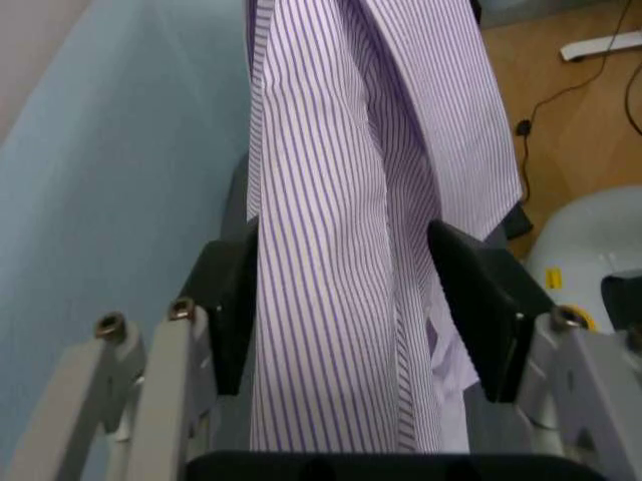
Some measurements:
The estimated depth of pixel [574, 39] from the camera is 136.5 cm.
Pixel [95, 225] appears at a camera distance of 47.9 cm.
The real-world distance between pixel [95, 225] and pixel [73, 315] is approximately 10.3 cm.
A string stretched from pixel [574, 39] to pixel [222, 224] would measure 156.3 cm.
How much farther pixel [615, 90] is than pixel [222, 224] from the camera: 37.8 cm.
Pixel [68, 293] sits 43.1 cm from the camera.
